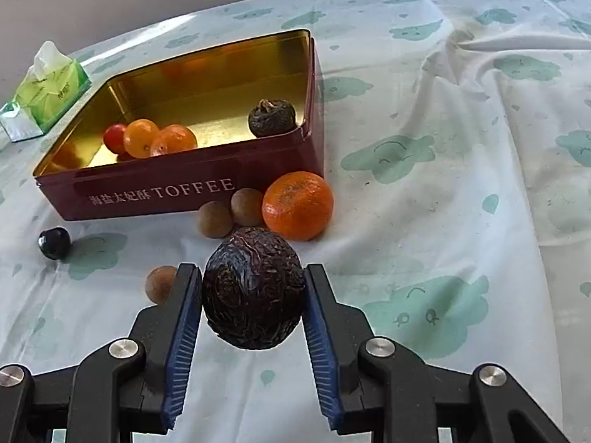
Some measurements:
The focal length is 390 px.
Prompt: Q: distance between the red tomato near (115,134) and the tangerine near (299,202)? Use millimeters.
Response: 220 millimeters.

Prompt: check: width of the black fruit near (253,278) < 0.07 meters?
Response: Yes.

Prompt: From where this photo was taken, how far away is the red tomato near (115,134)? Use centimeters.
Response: 35.3 centimeters.

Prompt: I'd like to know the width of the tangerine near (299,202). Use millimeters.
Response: 40 millimeters.

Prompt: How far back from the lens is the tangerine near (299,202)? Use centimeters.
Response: 20.9 centimeters.

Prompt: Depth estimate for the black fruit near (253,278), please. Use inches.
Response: 4.0 inches.

